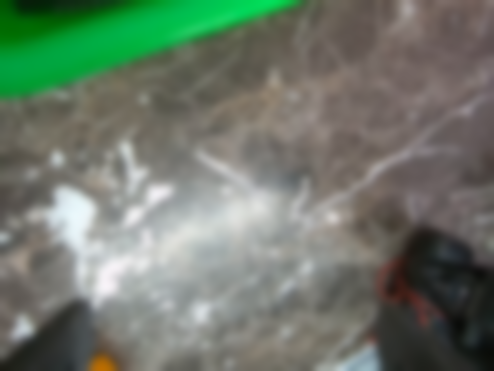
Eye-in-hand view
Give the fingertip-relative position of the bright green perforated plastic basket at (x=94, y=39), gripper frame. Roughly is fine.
left by 6cm; up by 7cm; forward by 6cm
